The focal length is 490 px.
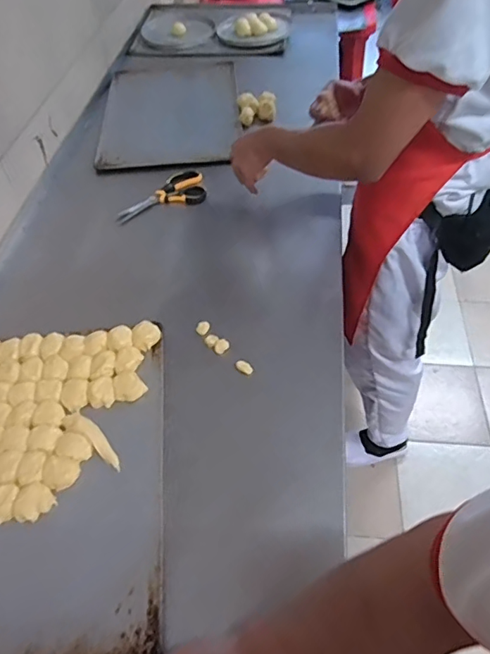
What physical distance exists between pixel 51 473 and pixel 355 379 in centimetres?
78.9

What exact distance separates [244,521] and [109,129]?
0.945m

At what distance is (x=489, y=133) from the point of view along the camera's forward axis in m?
0.680

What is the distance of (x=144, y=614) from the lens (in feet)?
1.733

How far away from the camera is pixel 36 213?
974 millimetres

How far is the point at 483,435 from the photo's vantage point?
1.571m

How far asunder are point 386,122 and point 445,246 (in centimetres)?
33.1

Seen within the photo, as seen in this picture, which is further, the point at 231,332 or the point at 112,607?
the point at 231,332

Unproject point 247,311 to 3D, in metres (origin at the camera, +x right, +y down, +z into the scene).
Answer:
(0.004, -0.026, 0.798)

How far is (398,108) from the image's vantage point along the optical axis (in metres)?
0.596

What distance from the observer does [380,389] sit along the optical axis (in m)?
1.183

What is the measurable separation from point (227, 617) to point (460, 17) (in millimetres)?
668

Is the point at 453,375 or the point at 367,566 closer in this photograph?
the point at 367,566

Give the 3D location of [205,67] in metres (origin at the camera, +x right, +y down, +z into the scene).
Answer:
(-0.111, -0.722, 1.367)

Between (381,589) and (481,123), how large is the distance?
60.4 cm

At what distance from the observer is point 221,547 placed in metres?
0.569

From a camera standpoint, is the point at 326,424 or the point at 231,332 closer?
the point at 326,424

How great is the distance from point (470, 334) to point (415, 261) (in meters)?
1.102

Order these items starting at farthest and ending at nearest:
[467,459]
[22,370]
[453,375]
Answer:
[453,375], [467,459], [22,370]

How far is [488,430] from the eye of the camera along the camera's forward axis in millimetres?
1583

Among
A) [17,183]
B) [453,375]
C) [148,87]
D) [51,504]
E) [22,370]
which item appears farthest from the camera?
[453,375]

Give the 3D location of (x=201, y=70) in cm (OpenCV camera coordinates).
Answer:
(-11.9, -70.1, 134.5)

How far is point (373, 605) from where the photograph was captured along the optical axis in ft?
1.197
